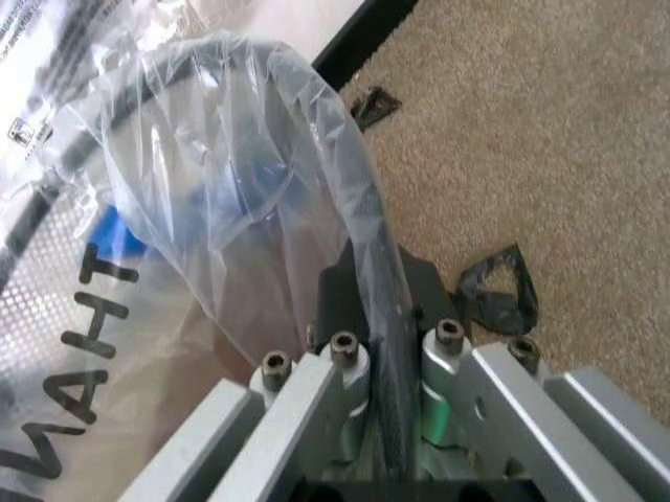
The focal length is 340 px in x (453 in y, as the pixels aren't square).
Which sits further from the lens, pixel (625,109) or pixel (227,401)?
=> Pixel (625,109)
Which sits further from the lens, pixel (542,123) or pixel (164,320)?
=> Pixel (542,123)
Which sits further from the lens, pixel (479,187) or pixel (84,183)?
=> Pixel (479,187)
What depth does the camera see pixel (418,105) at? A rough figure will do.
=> About 39cm
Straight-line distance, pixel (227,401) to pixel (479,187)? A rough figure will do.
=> About 32cm
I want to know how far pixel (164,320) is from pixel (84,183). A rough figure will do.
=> About 7cm
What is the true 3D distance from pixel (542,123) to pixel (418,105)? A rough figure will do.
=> About 13cm
